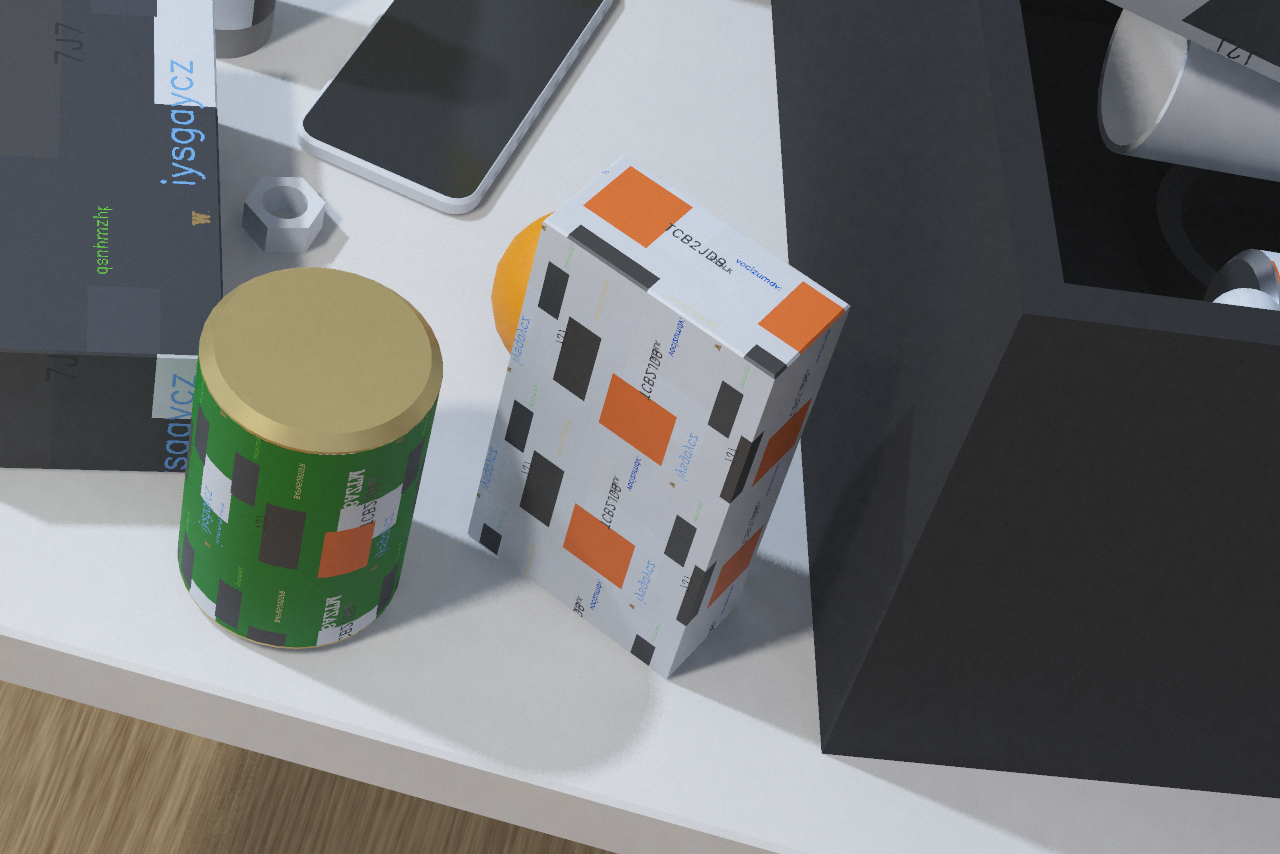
**Question:** Looking at the box at [650, 411], how wide is it? (Unit: cm)
**Answer:** 9.5

**Question:** How much is the distance from the box at [650, 411] to the can at [305, 454]? (Unit: cm)
**Answer:** 10.6

**Question:** What's the can at [305, 454]'s width? (Unit: cm)
**Answer:** 7.2

**Question:** Would a 1 cm slot accommodate the nut at [288, 201] widthwise?
**Answer:** no

